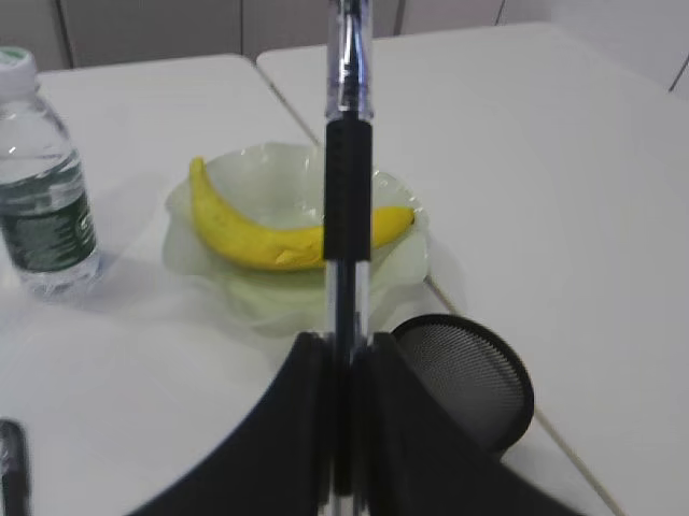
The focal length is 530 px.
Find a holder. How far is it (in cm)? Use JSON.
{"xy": [468, 377], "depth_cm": 33.2}
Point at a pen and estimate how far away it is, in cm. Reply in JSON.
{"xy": [349, 160], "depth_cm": 10.9}
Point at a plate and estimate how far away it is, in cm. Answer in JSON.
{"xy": [401, 269], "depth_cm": 43.7}
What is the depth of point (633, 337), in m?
0.466
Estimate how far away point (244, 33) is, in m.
1.399
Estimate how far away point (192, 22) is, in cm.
129.4
